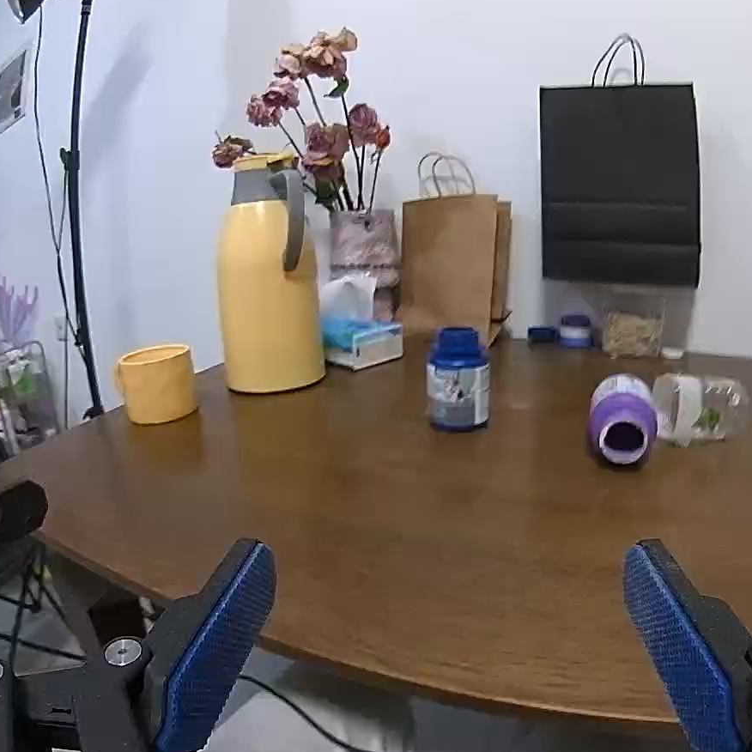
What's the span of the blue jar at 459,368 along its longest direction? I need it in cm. 10.3
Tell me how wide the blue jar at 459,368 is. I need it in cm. 6.2
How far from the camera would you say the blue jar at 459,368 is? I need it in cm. 51.3
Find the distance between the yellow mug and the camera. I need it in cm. 54.3
